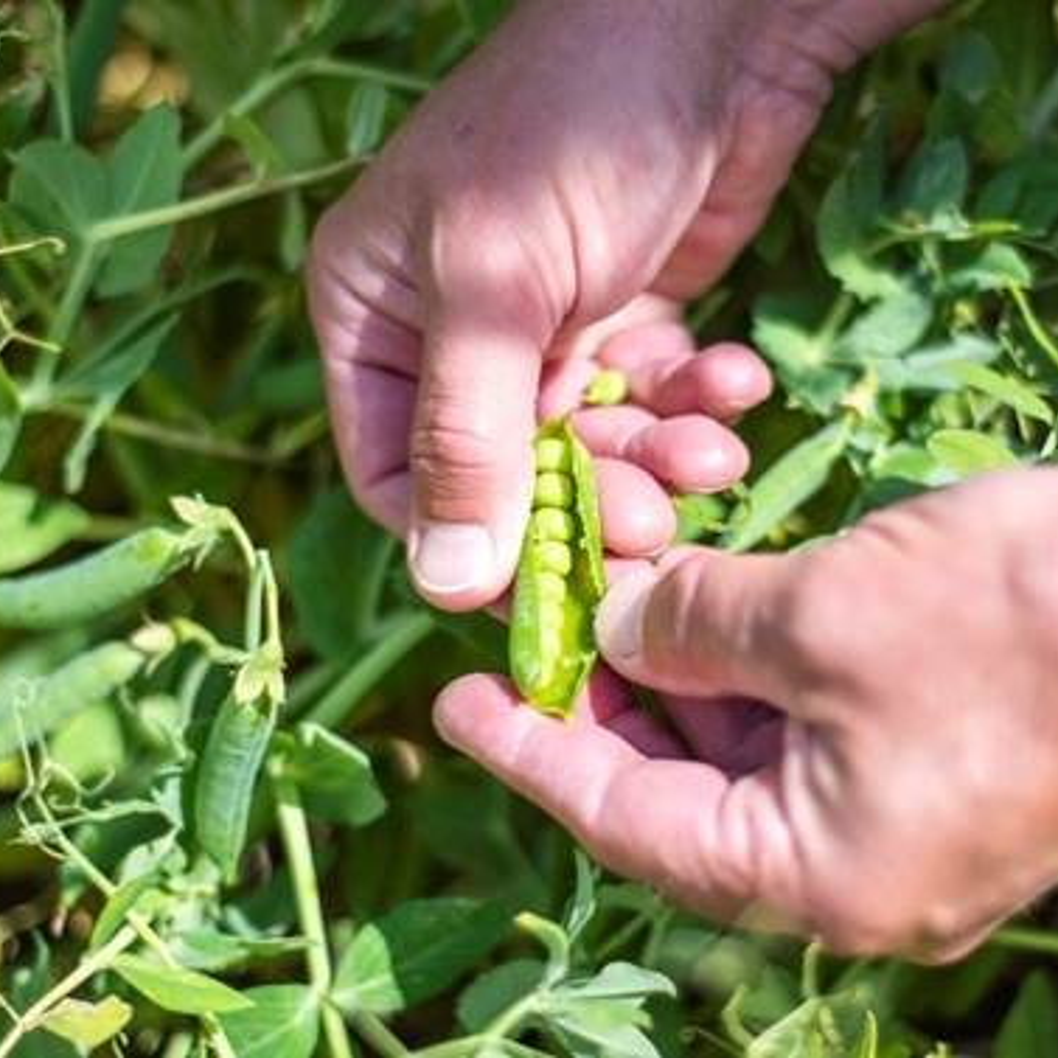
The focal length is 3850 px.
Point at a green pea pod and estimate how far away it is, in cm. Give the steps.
Location: (557, 576)
Edge pixels: (551, 714), (565, 422)
Apparent size = sqrt((565 - 551)^2 + (714 - 422)^2) = 292 px
Physical size ≈ 6.2 cm
Depth = focal length * physical size / apparent size = 3850 * 6.2 / 292 = 81.7 cm
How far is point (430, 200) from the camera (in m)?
0.826
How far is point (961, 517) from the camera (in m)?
0.727
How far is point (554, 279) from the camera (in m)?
0.825
